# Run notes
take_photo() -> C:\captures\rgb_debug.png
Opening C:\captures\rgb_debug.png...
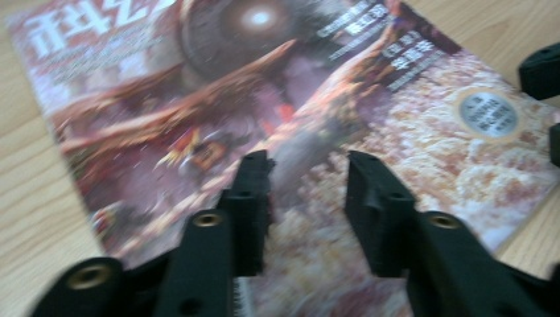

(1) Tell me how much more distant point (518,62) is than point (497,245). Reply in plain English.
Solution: The offset in depth of point (518,62) relative to point (497,245) is 2 inches.
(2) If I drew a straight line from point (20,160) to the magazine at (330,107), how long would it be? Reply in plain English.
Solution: The straight-line distance between point (20,160) and the magazine at (330,107) is 6 inches.
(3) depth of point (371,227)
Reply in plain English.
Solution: The range from the camera to point (371,227) is 3 inches.
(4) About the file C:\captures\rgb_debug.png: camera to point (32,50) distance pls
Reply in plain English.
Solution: The photo places point (32,50) at a depth of 7 inches.
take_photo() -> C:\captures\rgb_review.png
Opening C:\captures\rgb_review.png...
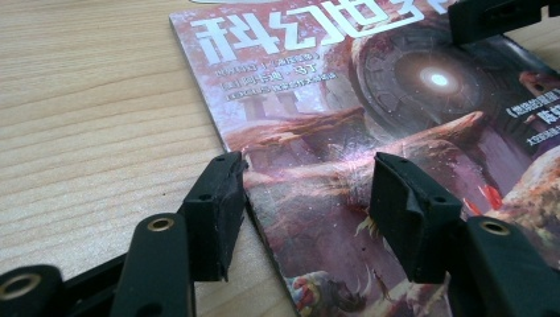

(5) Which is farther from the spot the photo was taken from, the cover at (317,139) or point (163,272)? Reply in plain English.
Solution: Of the cover at (317,139) and point (163,272), the one farther from the camera is the cover at (317,139).
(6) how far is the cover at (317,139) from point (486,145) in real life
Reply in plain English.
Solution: The distance of point (486,145) from the cover at (317,139) is about 3 inches.
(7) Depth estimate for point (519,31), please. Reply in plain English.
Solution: The range from the camera to point (519,31) is 9 inches.
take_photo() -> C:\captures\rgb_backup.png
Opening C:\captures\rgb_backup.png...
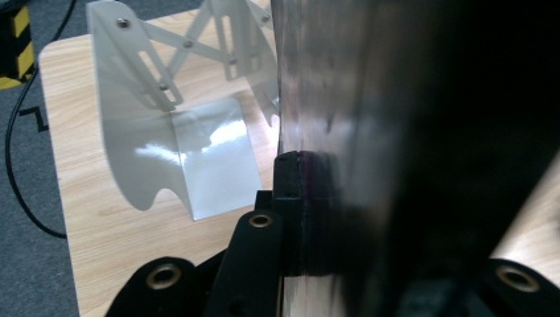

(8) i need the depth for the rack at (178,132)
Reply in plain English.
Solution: Seen from the camera, the rack at (178,132) lies at a depth of 14 inches.
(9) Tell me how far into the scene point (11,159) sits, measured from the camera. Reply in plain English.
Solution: Relative to the camera, point (11,159) sits at a depth of 37 inches.
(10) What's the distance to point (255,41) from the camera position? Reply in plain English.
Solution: The camera sees point (255,41) at a depth of 11 inches.
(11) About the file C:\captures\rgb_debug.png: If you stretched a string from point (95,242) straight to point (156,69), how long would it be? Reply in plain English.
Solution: Straight-line distance, point (95,242) to point (156,69): 4 inches.
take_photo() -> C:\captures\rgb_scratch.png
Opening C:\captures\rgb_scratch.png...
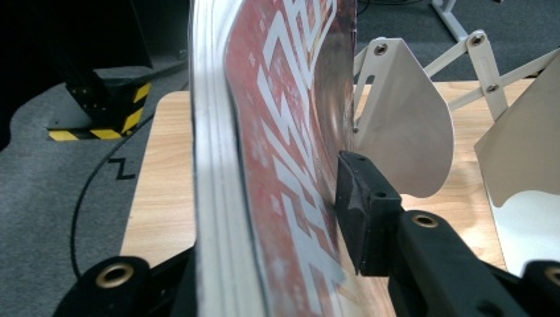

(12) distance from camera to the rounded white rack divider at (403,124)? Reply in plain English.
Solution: The z-distance from the camera to the rounded white rack divider at (403,124) is 8 inches.
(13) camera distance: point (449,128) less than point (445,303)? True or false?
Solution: False.
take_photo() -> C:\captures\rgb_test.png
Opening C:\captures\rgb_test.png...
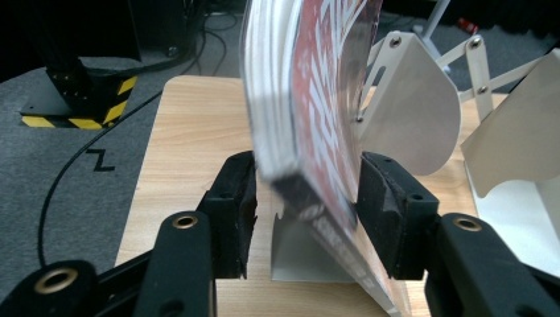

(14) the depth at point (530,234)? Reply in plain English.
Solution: Point (530,234) has a depth from the camera of 12 inches.
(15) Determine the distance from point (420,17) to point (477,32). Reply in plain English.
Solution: Point (420,17) and point (477,32) are 17 inches apart.
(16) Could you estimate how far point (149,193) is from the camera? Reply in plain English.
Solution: Point (149,193) is at a depth of 11 inches.
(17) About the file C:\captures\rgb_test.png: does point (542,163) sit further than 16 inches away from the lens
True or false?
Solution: False.
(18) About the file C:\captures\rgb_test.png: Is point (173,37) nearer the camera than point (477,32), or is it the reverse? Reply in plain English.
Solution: Between point (173,37) and point (477,32), the one that comes first in depth is point (173,37).
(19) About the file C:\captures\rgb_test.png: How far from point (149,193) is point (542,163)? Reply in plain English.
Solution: A straight line from point (542,163) to point (149,193) would be 14 inches long.
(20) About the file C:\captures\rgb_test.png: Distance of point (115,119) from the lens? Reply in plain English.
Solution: The depth at point (115,119) is 45 inches.
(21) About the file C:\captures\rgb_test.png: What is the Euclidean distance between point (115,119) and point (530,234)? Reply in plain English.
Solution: The segment joining point (115,119) and point (530,234) has a length of 50 inches.
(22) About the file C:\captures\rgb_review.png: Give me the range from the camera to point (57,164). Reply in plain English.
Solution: The distance from the camera to point (57,164) is 4 inches.
